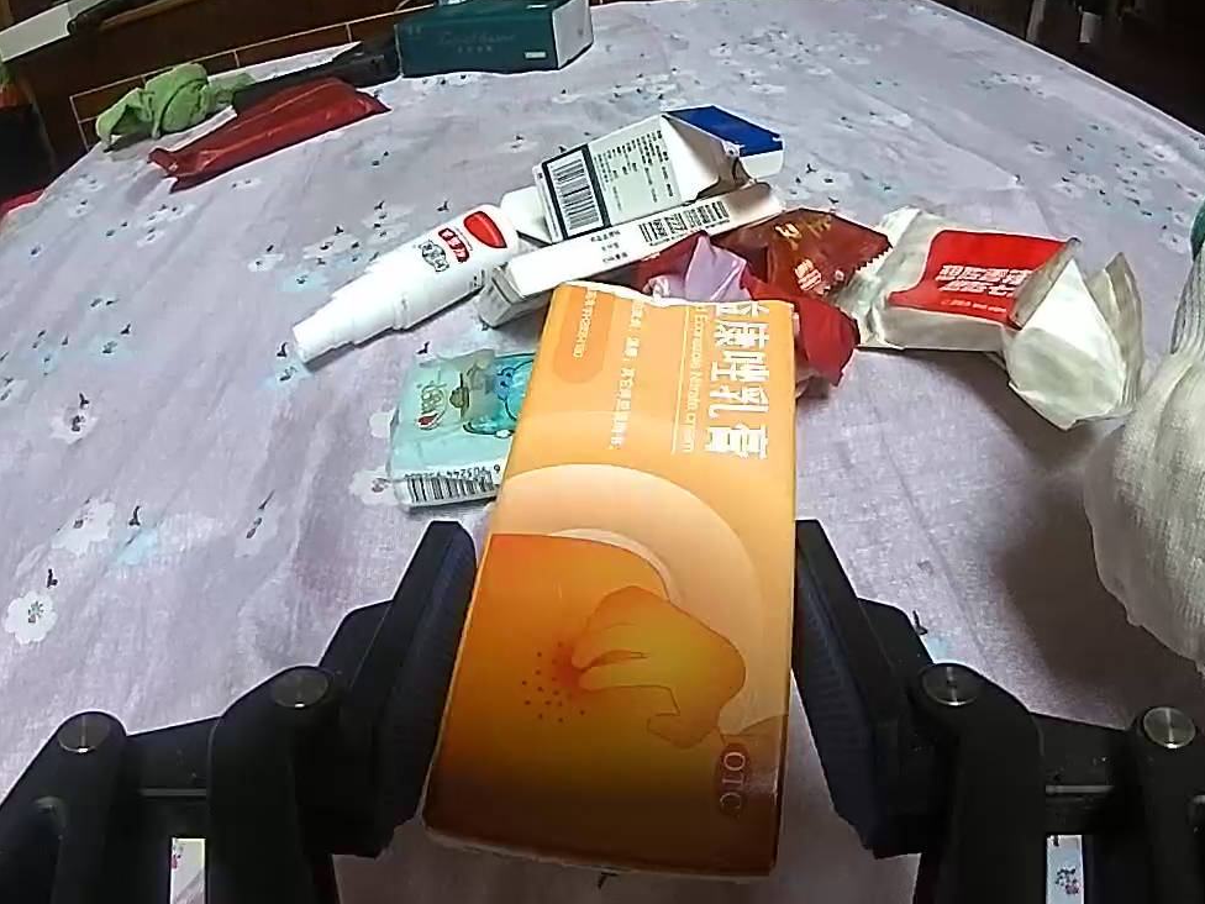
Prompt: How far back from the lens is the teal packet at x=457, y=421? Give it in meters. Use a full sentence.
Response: The z-distance from the camera to the teal packet at x=457, y=421 is 0.206 m.

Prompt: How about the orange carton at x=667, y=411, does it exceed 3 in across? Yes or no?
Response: no

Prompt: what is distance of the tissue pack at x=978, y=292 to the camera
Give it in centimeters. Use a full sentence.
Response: The depth of the tissue pack at x=978, y=292 is 22.0 cm.

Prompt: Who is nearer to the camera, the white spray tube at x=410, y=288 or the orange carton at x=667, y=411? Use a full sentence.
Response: The nearer to the camera, of the white spray tube at x=410, y=288 and the orange carton at x=667, y=411, is the orange carton.

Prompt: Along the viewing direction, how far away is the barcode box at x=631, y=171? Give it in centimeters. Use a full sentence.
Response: The camera sees the barcode box at x=631, y=171 at a depth of 27.6 cm.

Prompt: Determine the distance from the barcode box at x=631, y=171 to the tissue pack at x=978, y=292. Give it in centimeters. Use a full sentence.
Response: The estimated distance from the tissue pack at x=978, y=292 to the barcode box at x=631, y=171 is 13.1 cm.

